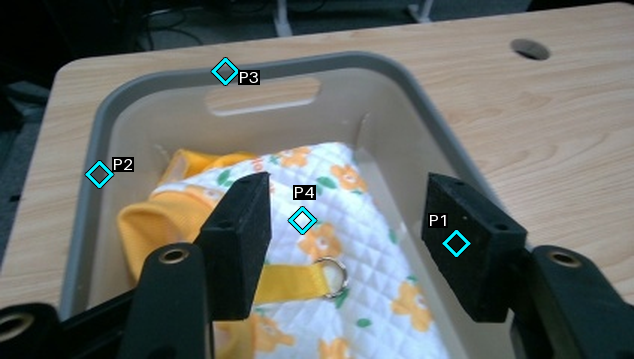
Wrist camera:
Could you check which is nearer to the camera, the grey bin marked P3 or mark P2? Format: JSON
{"estimate": "mark P2"}
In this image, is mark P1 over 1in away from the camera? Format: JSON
{"estimate": true}
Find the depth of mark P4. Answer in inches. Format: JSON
{"estimate_in": 8.6}
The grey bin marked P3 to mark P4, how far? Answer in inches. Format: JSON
{"estimate_in": 4.3}
